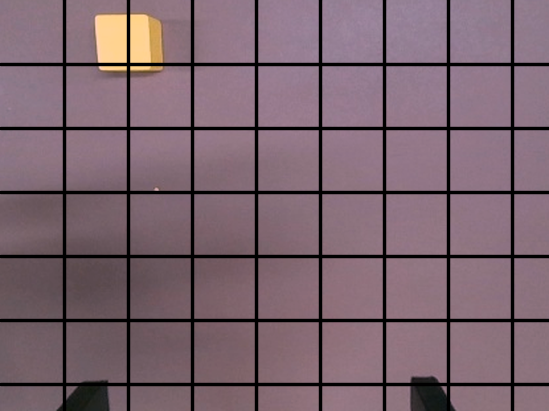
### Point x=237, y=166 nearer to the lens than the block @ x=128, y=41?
no

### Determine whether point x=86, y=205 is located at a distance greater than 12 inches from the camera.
yes

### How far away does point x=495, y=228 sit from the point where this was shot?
Its depth is about 21.6 inches.

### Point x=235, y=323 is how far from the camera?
It's roughly 23.1 inches from the lens.

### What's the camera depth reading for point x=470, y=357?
Somewhere near 23.0 inches.

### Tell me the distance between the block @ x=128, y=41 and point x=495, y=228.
roughly 16.6 inches

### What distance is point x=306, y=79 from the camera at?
20.5 inches, roughly.

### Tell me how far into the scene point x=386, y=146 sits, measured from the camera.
Close to 21.0 inches.

